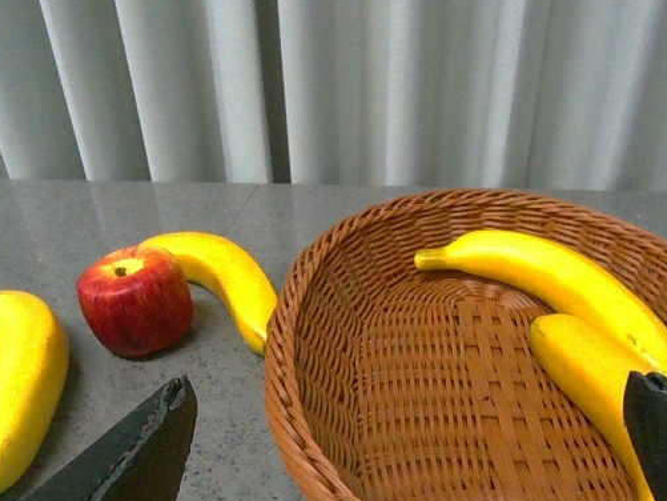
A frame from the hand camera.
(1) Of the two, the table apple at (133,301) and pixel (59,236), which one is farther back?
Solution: Pixel (59,236).
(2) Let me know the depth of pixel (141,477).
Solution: 0.08 meters.
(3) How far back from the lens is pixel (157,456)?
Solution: 0.08 meters.
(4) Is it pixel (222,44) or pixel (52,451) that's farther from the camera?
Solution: Pixel (222,44).
